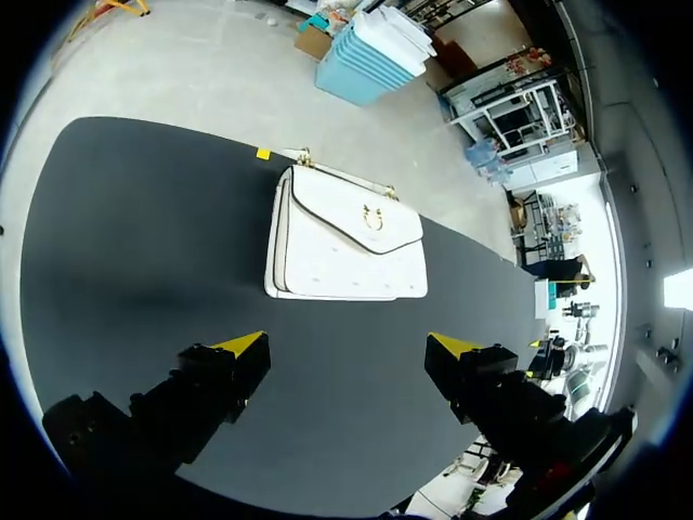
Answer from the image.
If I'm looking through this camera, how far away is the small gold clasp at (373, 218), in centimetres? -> 25.1
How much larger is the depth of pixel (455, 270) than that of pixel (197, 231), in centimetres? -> 28.1
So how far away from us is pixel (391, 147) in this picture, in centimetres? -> 174.7
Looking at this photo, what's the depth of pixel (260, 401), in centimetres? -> 20.8
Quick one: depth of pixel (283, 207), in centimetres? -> 20.6
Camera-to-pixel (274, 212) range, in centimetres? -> 23.6
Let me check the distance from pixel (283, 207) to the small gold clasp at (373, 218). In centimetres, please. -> 10.0
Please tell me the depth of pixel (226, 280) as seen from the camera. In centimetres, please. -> 21.2
